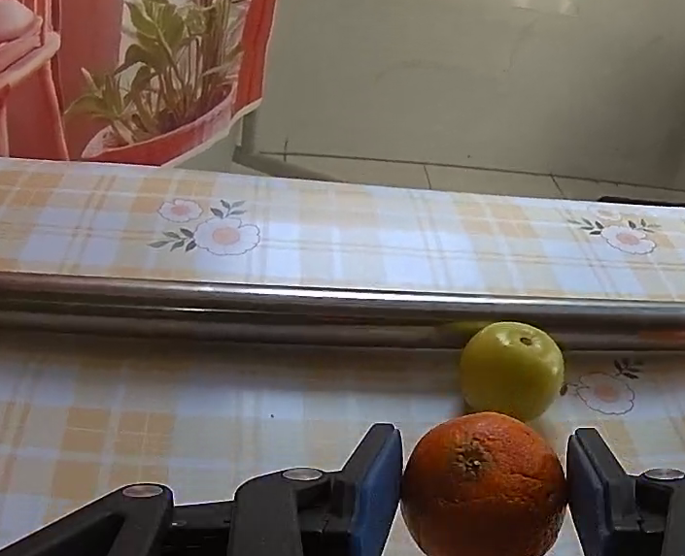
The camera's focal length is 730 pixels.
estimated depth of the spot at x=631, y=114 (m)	1.504
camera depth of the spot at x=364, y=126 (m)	1.478
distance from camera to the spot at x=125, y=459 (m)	0.286
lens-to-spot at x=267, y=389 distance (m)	0.327
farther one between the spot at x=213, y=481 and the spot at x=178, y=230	spot at x=178, y=230
